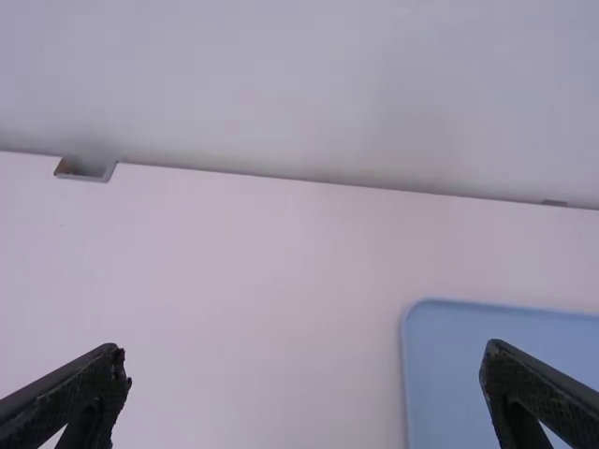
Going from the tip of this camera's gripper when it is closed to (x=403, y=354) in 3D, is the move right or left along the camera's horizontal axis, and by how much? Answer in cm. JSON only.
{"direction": "right", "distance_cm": 9.3}

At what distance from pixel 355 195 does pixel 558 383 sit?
1.222 ft

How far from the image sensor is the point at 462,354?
1.104 ft

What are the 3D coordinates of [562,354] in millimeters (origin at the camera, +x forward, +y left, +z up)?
(343, -247, -119)

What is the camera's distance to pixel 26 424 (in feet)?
0.208

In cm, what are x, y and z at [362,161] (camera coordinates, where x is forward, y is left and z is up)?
(43.7, -7.4, 8.0)

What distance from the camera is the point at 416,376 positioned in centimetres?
32.4

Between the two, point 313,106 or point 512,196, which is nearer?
point 313,106

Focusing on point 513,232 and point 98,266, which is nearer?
point 98,266

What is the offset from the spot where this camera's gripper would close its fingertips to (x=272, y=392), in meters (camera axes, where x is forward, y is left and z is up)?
(0.216, 0.024, -0.104)

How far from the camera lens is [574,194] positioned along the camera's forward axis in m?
0.454

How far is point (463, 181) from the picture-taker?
1.478 feet

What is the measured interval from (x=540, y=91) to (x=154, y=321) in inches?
16.65

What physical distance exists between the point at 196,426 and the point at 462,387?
230 mm

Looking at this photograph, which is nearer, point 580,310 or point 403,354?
point 403,354

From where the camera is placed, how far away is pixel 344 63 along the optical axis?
0.340m

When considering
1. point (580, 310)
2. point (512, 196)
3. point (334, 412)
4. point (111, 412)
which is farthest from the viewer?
point (512, 196)

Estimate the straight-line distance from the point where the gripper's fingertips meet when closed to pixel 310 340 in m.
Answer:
0.252

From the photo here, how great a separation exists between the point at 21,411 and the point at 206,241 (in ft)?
1.076

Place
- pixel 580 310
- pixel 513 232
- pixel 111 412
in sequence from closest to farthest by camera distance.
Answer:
pixel 111 412
pixel 580 310
pixel 513 232

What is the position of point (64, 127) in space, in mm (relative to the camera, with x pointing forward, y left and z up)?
(428, 279, 119)

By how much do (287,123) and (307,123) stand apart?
0.021 m

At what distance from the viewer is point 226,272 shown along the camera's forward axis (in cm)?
36.8

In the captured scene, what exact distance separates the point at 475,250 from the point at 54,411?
412 mm

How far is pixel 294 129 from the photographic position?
0.407 metres

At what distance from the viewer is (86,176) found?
422 mm

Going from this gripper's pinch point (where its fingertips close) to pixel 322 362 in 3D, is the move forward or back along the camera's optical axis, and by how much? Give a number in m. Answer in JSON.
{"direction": "forward", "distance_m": 0.232}
